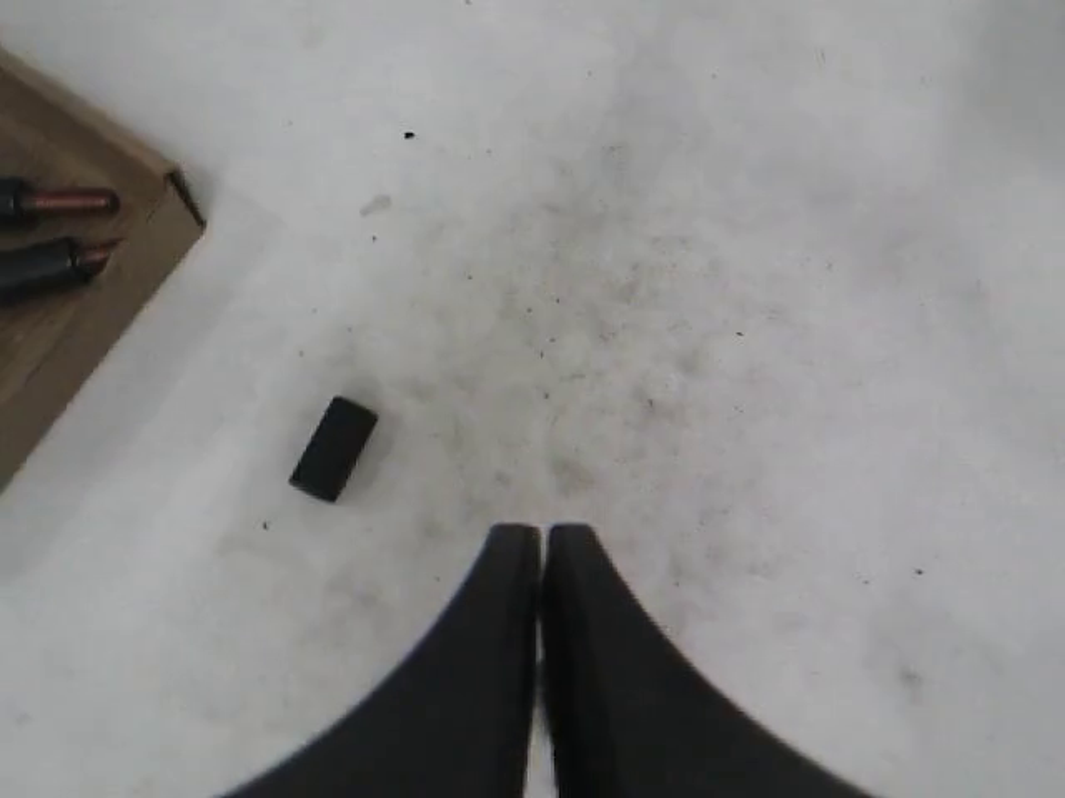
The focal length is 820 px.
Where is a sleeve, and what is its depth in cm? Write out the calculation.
Location: (333, 449)
Opposite edges: (310, 496), (357, 404)
Size in pixels = sqrt((357 - 310)^2 + (496 - 404)^2) = 103 px
True size: about 3.5 cm
Distance = focal length * true size / size in pixels = 820 * 3.5 / 103 = 27.9 cm
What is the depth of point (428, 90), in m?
0.342
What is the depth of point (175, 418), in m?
0.302
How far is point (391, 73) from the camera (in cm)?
34.4
